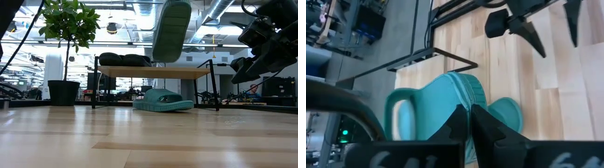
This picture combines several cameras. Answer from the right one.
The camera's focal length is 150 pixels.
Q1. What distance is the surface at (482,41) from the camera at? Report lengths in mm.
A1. 462 millimeters

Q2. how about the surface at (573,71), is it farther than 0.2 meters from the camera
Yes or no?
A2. yes

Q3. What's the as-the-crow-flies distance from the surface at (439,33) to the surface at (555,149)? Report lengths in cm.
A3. 61.3 centimeters

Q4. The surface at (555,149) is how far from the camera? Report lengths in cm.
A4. 3.5 centimeters

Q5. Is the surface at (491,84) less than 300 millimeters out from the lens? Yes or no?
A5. no

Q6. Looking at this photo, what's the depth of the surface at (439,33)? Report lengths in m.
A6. 0.600 meters

